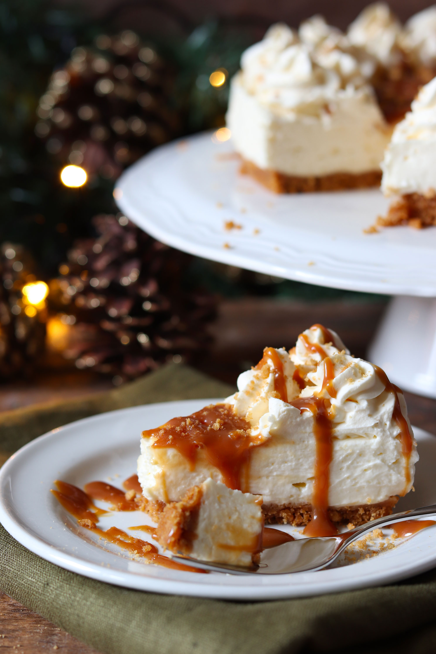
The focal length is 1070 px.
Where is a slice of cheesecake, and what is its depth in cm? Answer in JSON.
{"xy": [293, 439], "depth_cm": 38.7}
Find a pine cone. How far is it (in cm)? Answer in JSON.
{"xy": [129, 301], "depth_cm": 54.4}
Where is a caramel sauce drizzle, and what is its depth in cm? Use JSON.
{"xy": [320, 453], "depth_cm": 38.9}
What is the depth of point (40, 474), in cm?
41.3
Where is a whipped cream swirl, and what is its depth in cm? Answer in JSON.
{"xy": [300, 70], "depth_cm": 51.9}
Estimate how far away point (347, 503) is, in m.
0.397
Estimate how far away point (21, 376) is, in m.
0.567
